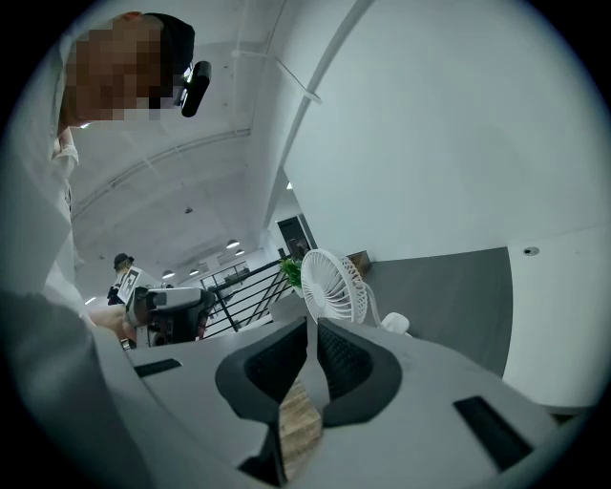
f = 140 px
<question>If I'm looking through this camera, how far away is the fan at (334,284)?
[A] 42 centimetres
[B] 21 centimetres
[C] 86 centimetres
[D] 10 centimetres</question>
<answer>B</answer>
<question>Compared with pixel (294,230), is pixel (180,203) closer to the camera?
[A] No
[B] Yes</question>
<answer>B</answer>
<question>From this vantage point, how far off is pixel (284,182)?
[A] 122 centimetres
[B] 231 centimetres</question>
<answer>B</answer>
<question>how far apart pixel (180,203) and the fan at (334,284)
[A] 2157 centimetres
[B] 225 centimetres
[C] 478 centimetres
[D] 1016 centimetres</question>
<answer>C</answer>
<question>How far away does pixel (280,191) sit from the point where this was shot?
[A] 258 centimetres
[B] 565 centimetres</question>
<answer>A</answer>
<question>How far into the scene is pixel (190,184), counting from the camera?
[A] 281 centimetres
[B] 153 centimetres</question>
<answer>A</answer>
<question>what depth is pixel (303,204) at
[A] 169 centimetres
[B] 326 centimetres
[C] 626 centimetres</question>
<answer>A</answer>
